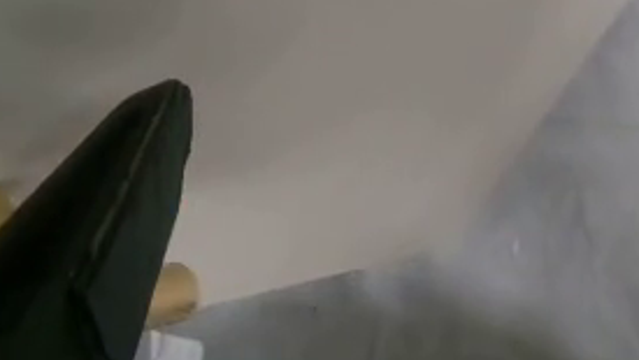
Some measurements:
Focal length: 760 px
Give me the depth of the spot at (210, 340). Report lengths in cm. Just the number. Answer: 77.1
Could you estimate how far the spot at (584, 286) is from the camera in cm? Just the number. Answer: 63.7
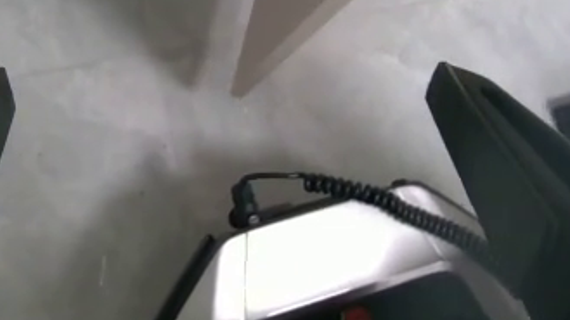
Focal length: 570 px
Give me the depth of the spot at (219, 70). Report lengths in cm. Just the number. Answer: 82.5
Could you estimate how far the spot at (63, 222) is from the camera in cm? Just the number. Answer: 71.9
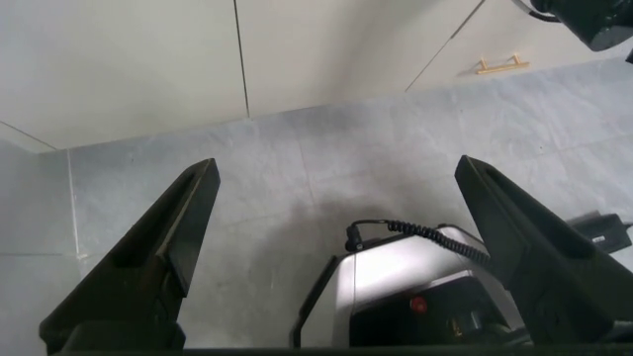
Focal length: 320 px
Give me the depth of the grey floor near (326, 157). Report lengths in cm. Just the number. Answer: 83.4
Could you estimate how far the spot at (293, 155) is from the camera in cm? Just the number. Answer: 82.0
